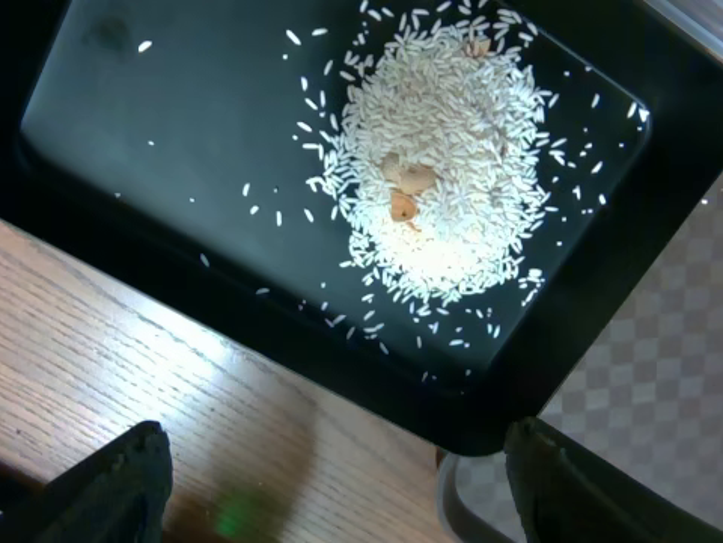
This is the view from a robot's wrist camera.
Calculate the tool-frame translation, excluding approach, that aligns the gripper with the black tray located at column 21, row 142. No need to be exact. left 14cm, then up 3cm
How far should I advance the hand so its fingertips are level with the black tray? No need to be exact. 15cm
